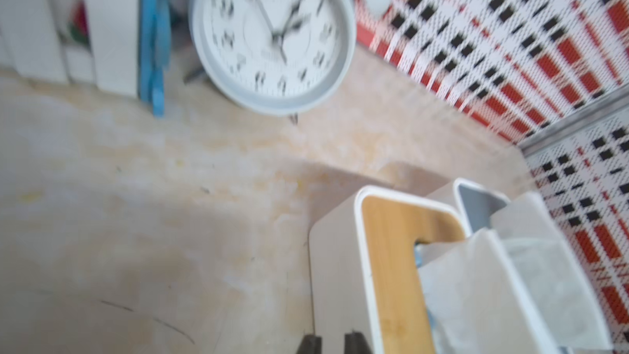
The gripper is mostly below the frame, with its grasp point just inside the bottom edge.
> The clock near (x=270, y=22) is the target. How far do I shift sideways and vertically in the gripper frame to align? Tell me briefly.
The gripper should go 3.8 cm left and 10.8 cm up.
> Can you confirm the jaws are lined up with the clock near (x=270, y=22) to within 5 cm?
no
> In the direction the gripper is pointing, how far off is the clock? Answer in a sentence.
Along where the gripper points, the separation between its tips and the clock is 13.3 cm.
